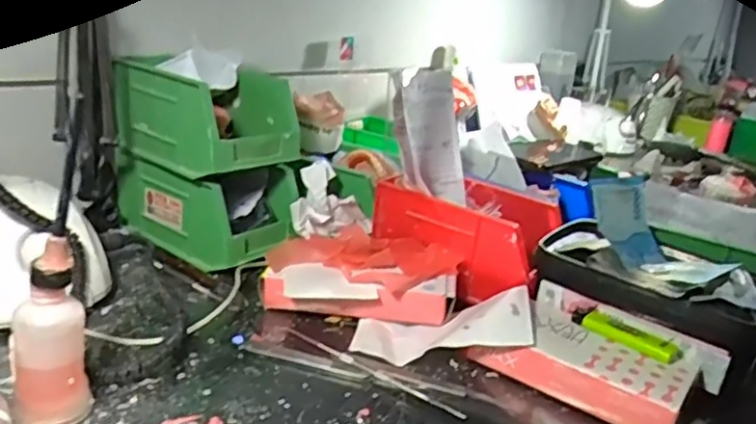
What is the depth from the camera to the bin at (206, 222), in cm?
65.6
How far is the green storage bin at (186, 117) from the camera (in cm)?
62.8
